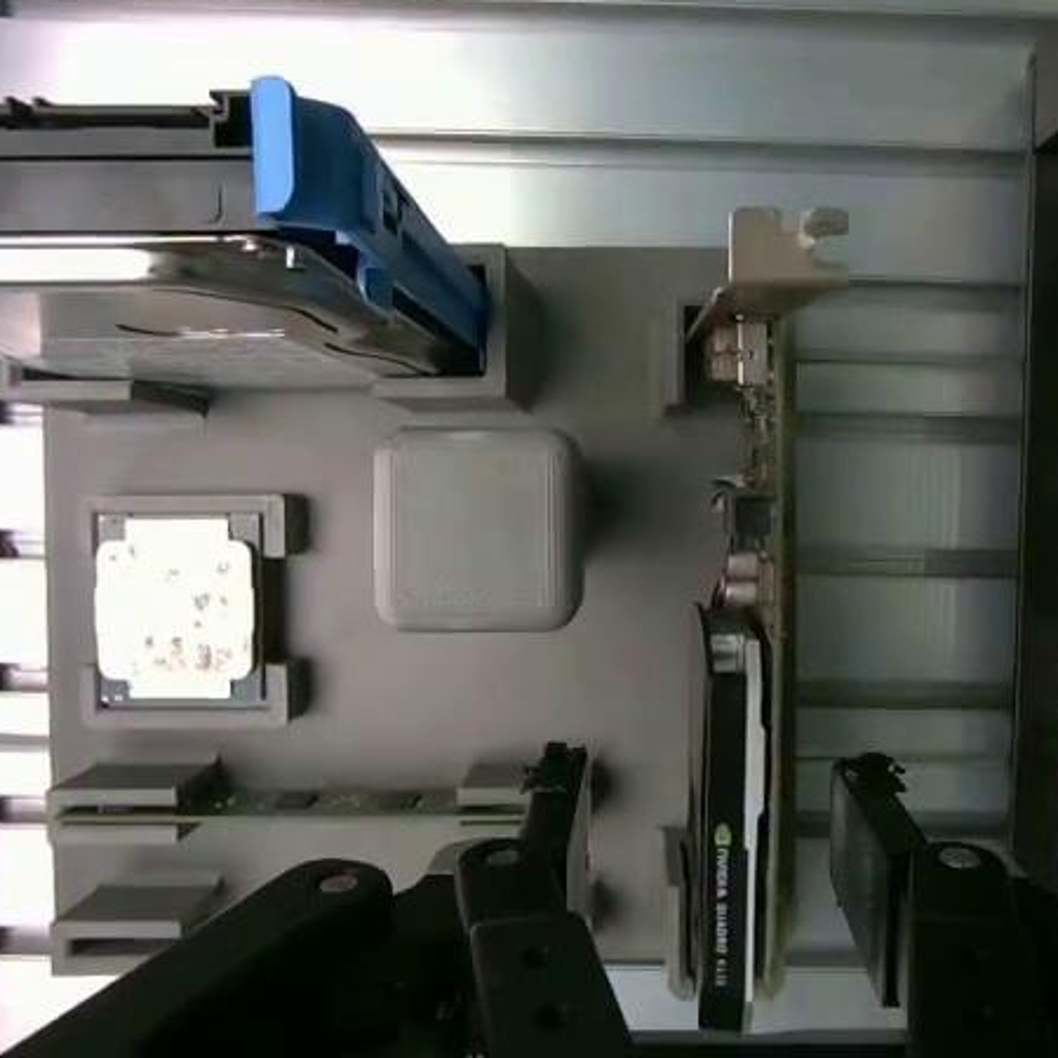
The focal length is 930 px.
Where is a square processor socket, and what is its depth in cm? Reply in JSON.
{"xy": [186, 593], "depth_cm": 25.2}
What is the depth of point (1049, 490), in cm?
25.6
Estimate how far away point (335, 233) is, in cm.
12.7
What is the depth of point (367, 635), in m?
0.268
